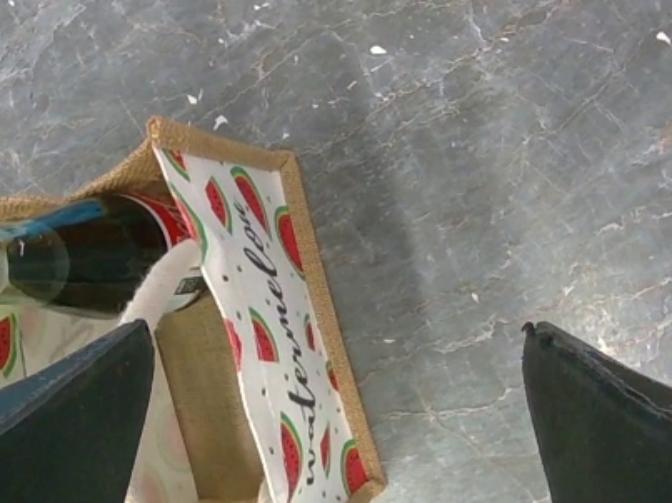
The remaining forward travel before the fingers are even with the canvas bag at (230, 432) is 108 mm.
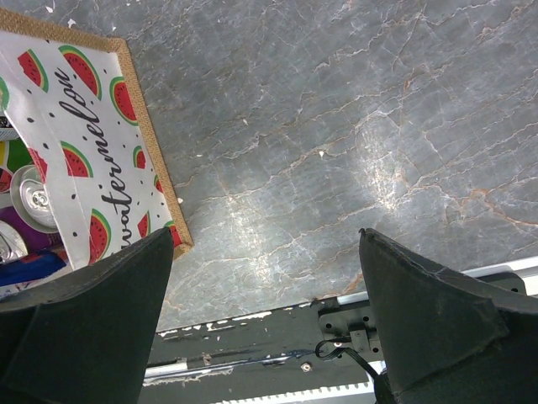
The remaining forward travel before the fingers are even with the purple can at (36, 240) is 62 mm.
